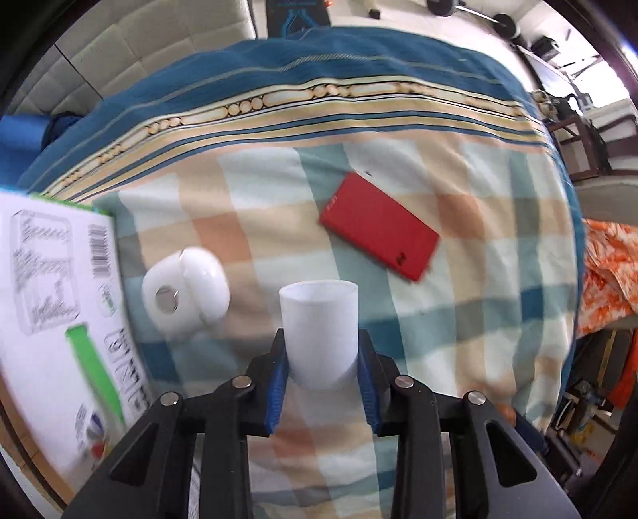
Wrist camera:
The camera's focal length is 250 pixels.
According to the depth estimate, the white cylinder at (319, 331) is 8.6 cm from the camera.
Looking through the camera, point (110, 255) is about 11.3 cm away.
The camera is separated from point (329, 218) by 12.7 cm.
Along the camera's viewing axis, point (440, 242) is 13.6 cm out.
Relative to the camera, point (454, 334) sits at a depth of 14.3 cm.
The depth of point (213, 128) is 11.6 cm.
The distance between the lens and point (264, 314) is 13.2 cm.
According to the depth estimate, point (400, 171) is 12.7 cm from the camera.
